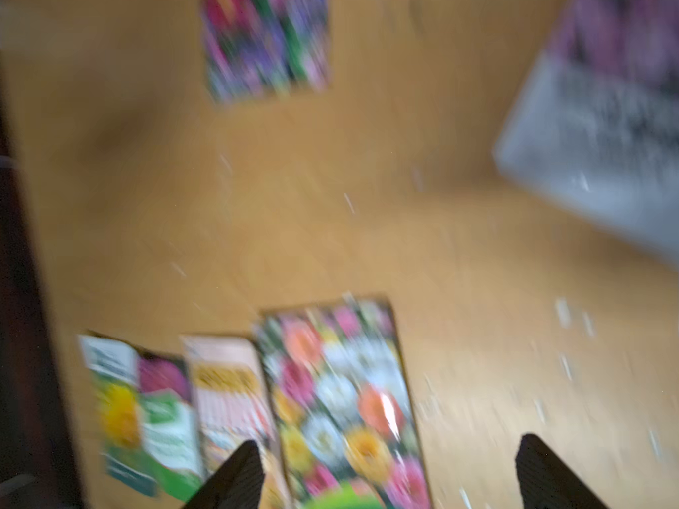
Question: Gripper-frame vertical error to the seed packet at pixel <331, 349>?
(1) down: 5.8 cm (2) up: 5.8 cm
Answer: 1

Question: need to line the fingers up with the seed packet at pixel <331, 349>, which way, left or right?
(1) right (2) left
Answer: 2

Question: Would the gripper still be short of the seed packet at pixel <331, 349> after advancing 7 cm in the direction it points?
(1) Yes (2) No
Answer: 1

